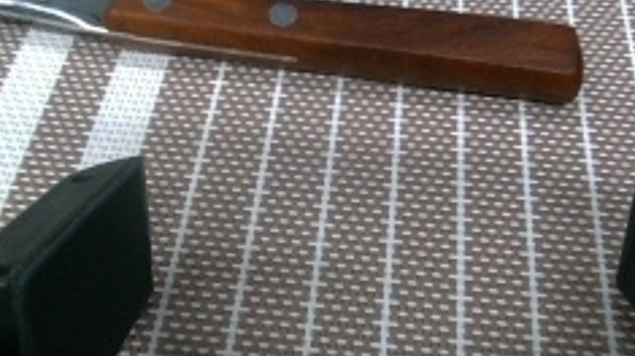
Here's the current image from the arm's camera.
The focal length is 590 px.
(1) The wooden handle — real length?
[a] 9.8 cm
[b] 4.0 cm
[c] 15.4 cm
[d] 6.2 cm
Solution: [a]
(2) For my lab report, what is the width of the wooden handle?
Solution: 1.5 cm
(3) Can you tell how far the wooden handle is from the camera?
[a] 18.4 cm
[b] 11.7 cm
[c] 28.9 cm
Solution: [b]
